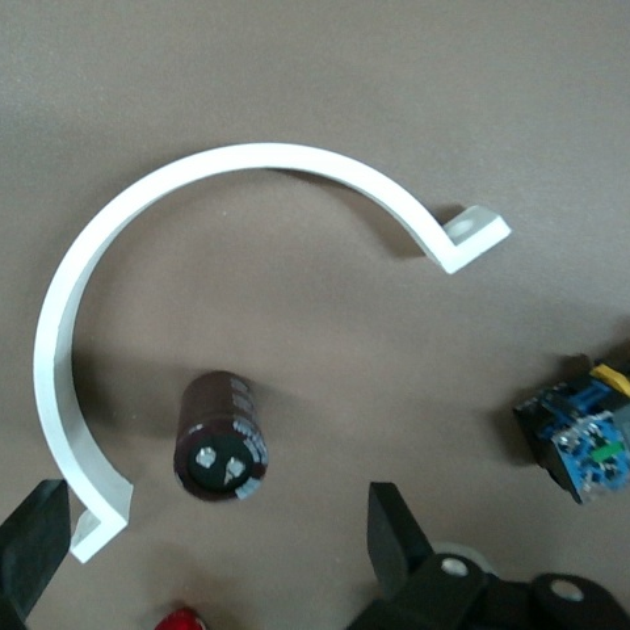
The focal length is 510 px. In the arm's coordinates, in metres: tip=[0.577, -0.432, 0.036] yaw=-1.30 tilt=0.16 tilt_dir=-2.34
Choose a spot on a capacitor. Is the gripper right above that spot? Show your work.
Capacitor: pixel (218, 437)
Going straight down, the gripper lands at: (216, 447)
Offset right in the image ≈ 0.001 m
Offset up in the image ≈ 0.028 m
Image right, in the arm's axes = (cos(yaw), sin(yaw)) = (cos(-1.30), sin(-1.30)) = (0.267, -0.964)
Image up, in the arm's axes = (-sin(yaw), cos(yaw)) = (0.964, 0.267)
Move = offset right × image right + offset up × image up = 0.001 × (0.267, -0.964) + 0.028 × (0.964, 0.267) = (0.027, 0.007) m
Goal = tip + move = (0.577, -0.432) + (0.027, 0.007) = (0.604, -0.425) m
Length of the move = √(0.027² + 0.007²) = 0.028 m
Lined up (within 0.02 m)? 0.028 ≥ 0.02, so no
